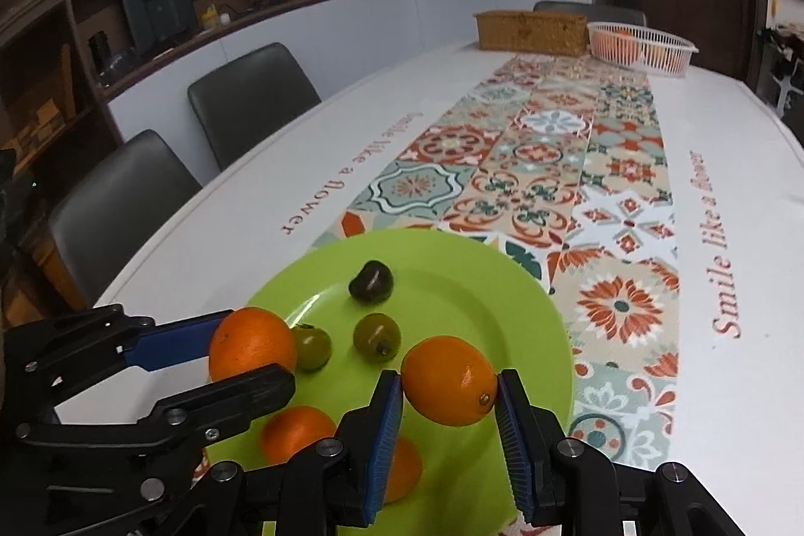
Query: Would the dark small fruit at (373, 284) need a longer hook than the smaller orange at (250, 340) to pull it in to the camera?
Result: yes
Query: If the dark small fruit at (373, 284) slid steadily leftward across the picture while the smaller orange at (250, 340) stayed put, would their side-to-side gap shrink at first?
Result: yes
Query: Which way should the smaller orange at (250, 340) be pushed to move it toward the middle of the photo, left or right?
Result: right
